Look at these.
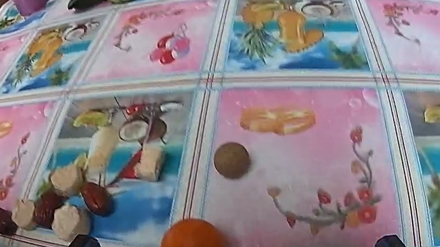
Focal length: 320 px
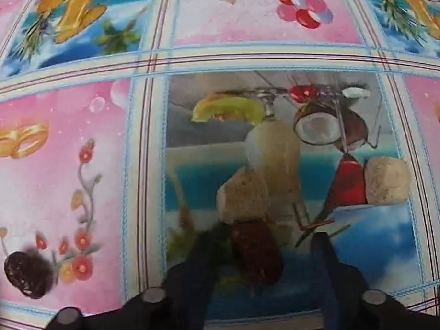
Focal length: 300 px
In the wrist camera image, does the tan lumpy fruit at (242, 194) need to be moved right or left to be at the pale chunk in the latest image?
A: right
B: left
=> A
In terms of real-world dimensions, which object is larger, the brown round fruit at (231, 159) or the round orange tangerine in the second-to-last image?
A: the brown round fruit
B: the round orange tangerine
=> B
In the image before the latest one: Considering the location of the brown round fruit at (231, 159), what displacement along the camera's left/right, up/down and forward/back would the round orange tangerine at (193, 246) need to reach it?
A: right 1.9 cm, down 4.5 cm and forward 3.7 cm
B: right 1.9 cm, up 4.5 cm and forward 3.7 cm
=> B
